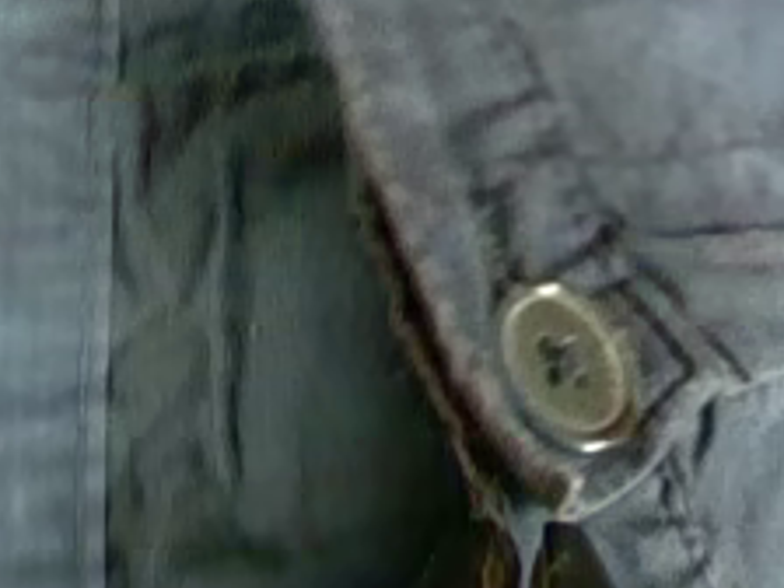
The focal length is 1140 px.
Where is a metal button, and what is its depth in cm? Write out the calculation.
Position in the image: (568, 358)
Endpoints: (530, 288), (607, 441)
Size in the image = √((607 − 530)² + (441 − 288)²) = 171 px
Physical size ≈ 2.3 cm
Distance = focal length × physical size / size in the image = 1140 × 2.3 / 171 = 15.3 cm
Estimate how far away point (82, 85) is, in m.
0.143
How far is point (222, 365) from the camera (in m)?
0.151
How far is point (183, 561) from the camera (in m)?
0.150
